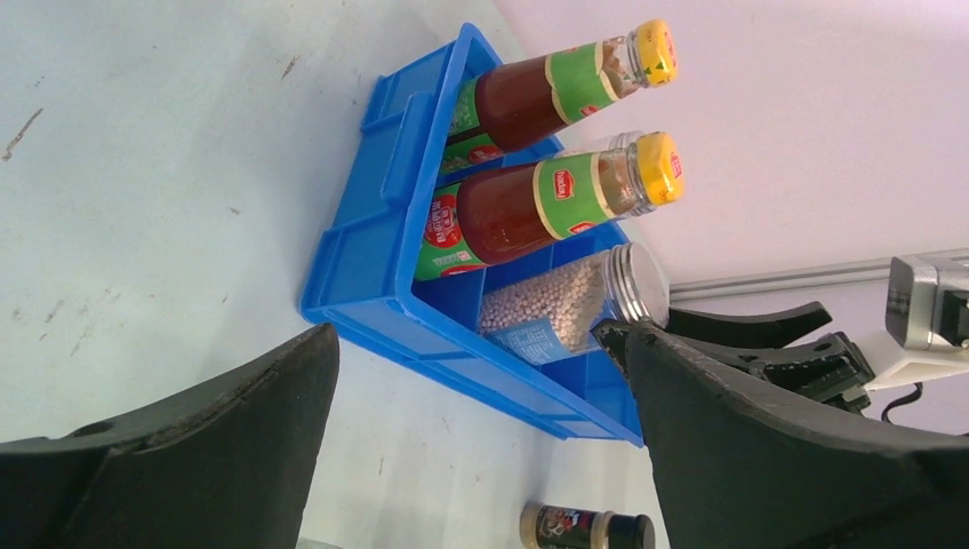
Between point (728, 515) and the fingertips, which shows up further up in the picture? the fingertips
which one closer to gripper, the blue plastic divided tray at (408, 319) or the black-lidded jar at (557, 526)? the blue plastic divided tray
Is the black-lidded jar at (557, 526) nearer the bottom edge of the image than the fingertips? yes
